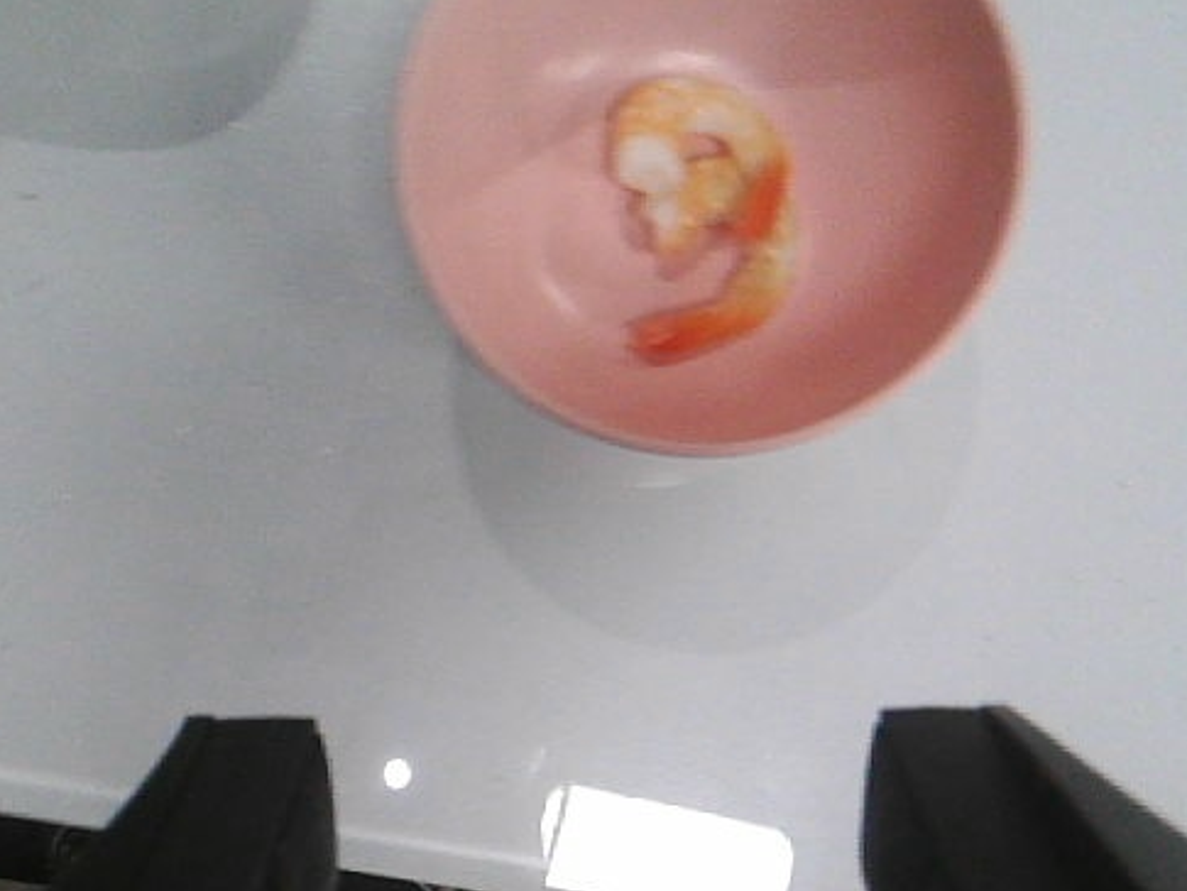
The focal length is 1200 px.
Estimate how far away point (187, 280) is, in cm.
30.8
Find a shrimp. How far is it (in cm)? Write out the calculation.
Position in the image: (703, 162)
Edges: (645, 222), (789, 207)
Apparent size = √((789 - 645)² + (222 - 207)²) = 145 px
True size ≈ 3.6 cm
Depth = focal length × true size / apparent size = 1200 × 3.6 / 145 = 29.8 cm
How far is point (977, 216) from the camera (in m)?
0.27
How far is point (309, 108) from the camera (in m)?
0.32
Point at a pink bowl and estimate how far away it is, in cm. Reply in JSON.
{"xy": [855, 25], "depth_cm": 28.8}
